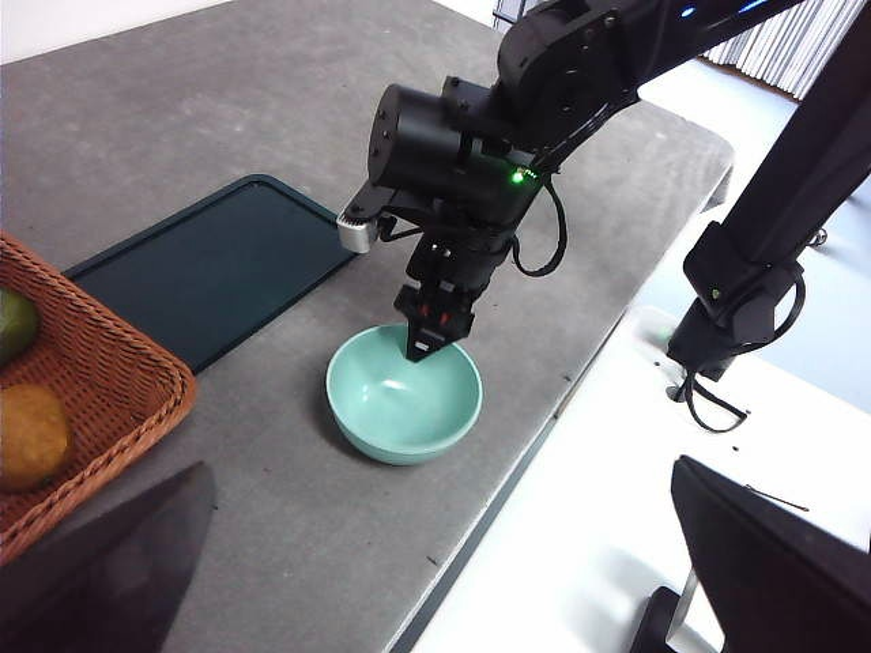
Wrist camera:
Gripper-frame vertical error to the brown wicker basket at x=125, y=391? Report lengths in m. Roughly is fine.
down 0.13 meters

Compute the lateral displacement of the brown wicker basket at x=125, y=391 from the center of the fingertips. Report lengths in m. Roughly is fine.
left 0.24 meters

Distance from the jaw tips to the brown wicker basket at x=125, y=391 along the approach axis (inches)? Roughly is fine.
12 inches

